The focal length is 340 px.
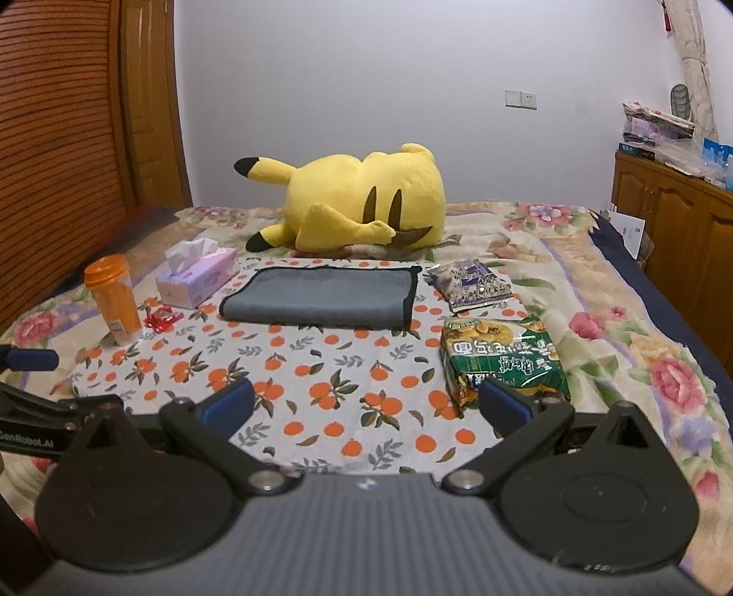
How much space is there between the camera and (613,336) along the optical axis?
459mm

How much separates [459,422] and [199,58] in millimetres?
2280

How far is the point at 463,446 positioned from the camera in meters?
0.300

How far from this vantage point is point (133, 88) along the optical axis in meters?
1.237

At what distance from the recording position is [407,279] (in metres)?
0.588

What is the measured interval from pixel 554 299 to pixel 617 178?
1.521 metres

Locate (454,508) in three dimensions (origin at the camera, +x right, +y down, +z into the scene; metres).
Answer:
(0.014, 0.035, 0.048)

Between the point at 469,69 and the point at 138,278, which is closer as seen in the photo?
the point at 138,278

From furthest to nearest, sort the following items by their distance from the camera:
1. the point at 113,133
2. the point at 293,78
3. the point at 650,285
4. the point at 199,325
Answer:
the point at 293,78
the point at 113,133
the point at 650,285
the point at 199,325

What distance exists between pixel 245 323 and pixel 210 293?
0.468 ft

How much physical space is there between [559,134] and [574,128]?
10.5cm

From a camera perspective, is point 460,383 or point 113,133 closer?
point 460,383

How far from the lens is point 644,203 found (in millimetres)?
1180

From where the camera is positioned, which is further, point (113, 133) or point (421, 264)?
point (113, 133)

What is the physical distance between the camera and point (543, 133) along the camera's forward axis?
4.778 ft

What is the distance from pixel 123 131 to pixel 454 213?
113.0cm

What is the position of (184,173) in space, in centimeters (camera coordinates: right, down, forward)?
(-116.6, -81.4, 182.5)

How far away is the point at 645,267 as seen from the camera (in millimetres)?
1196

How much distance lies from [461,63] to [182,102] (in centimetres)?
167.9

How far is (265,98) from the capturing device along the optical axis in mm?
1604

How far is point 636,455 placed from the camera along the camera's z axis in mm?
51

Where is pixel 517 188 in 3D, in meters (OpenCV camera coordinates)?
(0.809, -0.609, 1.637)

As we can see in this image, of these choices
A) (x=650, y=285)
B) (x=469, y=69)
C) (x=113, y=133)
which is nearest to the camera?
(x=650, y=285)
